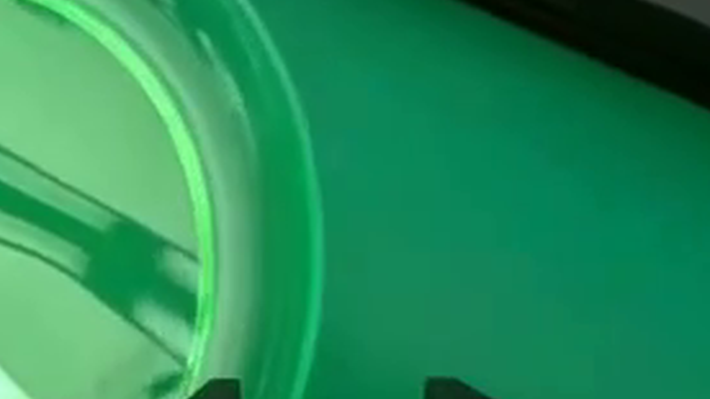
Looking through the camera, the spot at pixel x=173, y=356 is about 12.5 centimetres away.
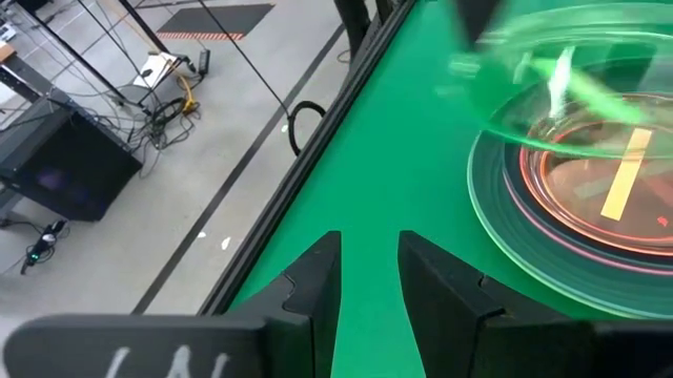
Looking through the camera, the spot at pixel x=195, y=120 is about 228.5 centimetres away.
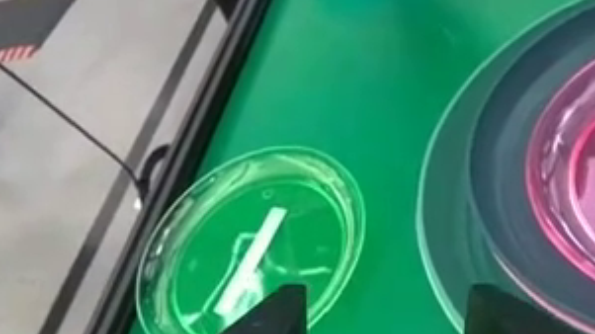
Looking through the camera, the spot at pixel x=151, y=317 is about 39.9 centimetres away.
